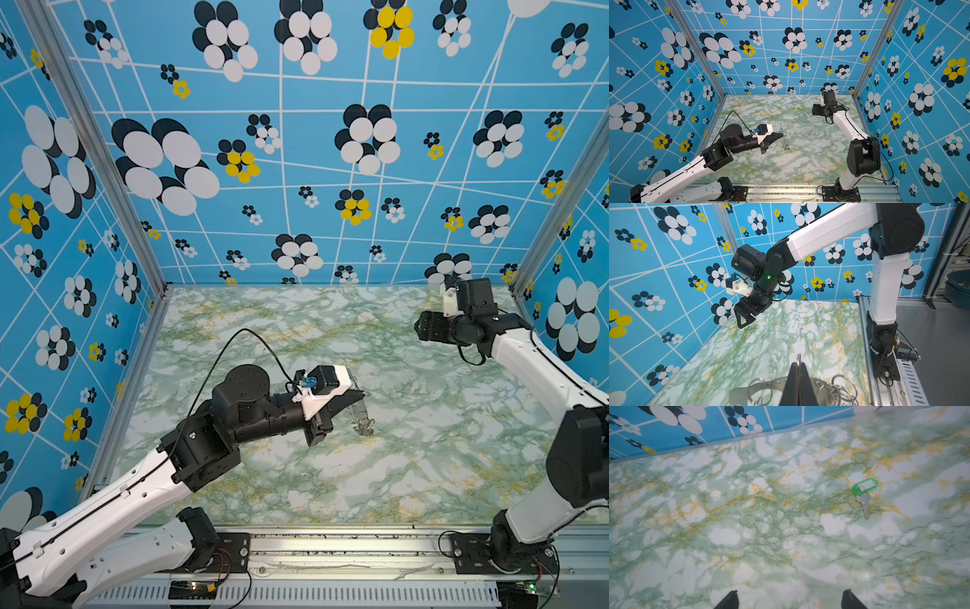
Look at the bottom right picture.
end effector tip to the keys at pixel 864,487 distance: 242 mm
